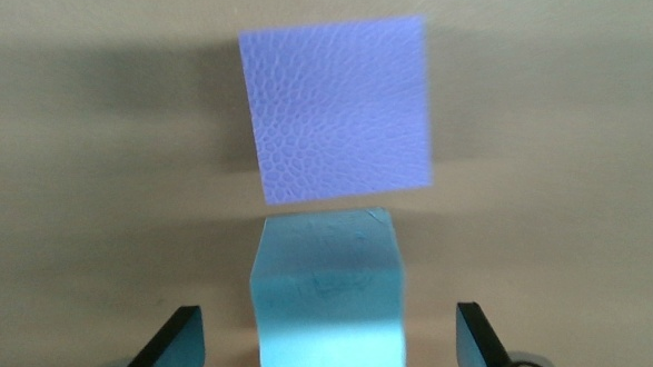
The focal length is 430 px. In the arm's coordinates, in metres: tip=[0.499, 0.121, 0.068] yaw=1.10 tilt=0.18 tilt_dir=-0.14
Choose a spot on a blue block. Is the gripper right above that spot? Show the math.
Blue block: at (329, 311)
Where the gripper would land: (330, 313)
Gap right in the picture ~ -0.001 m
Gap up in the picture ~ 0.008 m
Picture right, in the arm's axes = (cos(yaw), sin(yaw)) = (cos(1.10), sin(1.10)) = (0.454, 0.891)
Picture up, in the arm's axes = (-sin(yaw), cos(yaw)) = (-0.891, 0.454)
Move = gap right * picture right + gap up * picture up = -0.001 * (0.454, 0.891) + 0.008 * (-0.891, 0.454) = (-0.008, 0.003) m
New position = tip + move = (0.499, 0.121) + (-0.008, 0.003) = (0.491, 0.124) m
Length of the move = sqrt((-0.008)**2 + 0.003**2) = 0.009 m
Lined up (within 0.02 m)? 0.009 < 0.02, so yes
